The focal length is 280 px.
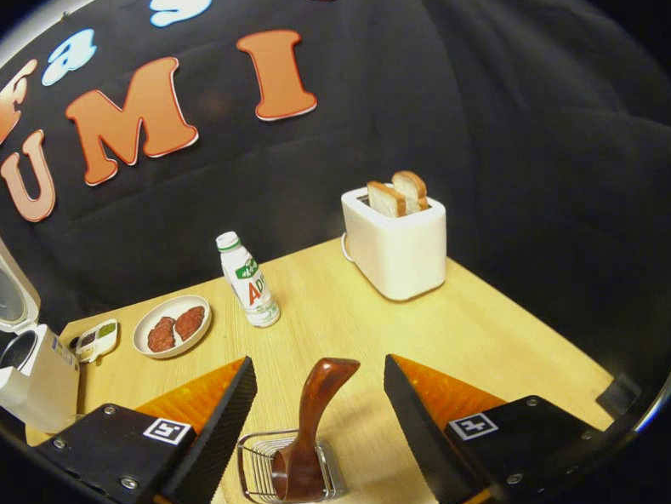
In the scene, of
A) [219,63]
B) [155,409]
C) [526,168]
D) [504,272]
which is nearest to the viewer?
[155,409]

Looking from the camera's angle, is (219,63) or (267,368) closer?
(267,368)

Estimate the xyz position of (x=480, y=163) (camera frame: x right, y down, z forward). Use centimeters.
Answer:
(44.5, -29.4, 69.3)

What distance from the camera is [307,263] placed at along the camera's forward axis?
619mm

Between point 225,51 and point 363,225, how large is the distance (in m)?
0.597

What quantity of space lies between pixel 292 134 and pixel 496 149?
57.1 cm

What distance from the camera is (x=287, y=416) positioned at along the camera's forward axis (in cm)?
27.2

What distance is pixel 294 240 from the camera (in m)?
0.754

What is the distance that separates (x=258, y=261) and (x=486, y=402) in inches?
28.51

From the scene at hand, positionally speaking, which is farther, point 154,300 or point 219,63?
point 154,300

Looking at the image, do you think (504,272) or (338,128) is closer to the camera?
(338,128)

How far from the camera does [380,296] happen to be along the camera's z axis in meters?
0.452

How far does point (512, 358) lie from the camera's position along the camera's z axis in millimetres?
263

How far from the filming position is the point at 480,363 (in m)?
0.276

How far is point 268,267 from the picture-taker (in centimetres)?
64.6

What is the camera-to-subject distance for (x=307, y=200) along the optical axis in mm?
709

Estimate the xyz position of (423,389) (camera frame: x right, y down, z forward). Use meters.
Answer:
(0.042, 0.072, 0.106)

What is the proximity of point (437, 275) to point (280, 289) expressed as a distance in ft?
1.025

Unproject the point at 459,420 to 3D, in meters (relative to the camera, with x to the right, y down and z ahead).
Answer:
(0.046, 0.069, 0.071)

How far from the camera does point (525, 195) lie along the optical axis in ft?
1.952

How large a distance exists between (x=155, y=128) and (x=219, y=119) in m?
0.171

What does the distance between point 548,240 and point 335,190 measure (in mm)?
625

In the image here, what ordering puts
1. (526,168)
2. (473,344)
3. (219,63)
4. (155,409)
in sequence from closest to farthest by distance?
(155,409) → (473,344) → (219,63) → (526,168)
